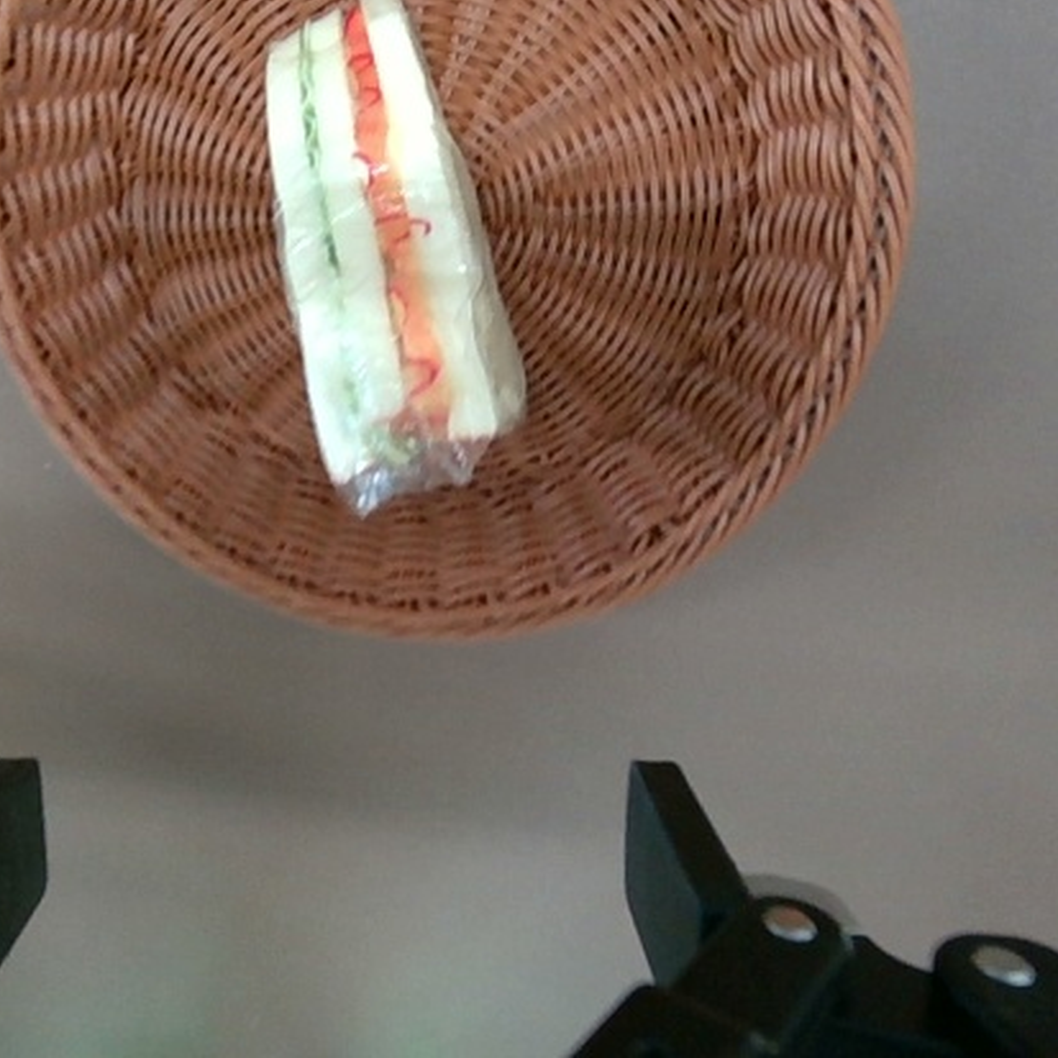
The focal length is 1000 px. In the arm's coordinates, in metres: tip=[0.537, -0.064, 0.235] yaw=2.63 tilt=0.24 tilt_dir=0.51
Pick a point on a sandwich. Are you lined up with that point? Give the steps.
Sandwich: at (385, 252)
Spot straight below the gripper: (458, 374)
Gap right in the image ≈ -0.012 m
Gap up in the image ≈ 0.062 m
Image right, in the arm's axes = (cos(yaw), sin(yaw)) = (cos(2.63), sin(2.63)) = (-0.872, 0.490)
Image up, in the arm's axes = (-sin(yaw), cos(yaw)) = (-0.490, -0.872)
Move = gap right × image right + gap up × image up = -0.012 × (-0.872, 0.490) + 0.062 × (-0.490, -0.872) = (-0.020, -0.060) m
Goal = tip + move = (0.537, -0.064) + (-0.020, -0.060) = (0.517, -0.124) m
Length of the move = √((-0.020)² + (-0.060)²) = 0.063 m
Lined up (within 0.02 m)? 0.063 ≥ 0.02, so no
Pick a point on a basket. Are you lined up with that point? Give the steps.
Basket: at (718, 339)
Spot straight below the gripper: (458, 374)
Gap right in the image ≈ 0.092 m
Gap up in the image ≈ 0.021 m
Image right, in the arm's axes = (cos(yaw), sin(yaw)) = (cos(2.63), sin(2.63)) = (-0.872, 0.490)
Image up, in the arm's axes = (-sin(yaw), cos(yaw)) = (-0.490, -0.872)
Move = gap right × image right + gap up × image up = 0.092 × (-0.872, 0.490) + 0.021 × (-0.490, -0.872) = (-0.091, 0.027) m
Goal = tip + move = (0.537, -0.064) + (-0.091, 0.027) = (0.446, -0.037) m
Length of the move = √((-0.091)² + 0.027²) = 0.095 m
Lined up (within 0.02 m)? 0.095 ≥ 0.02, so no
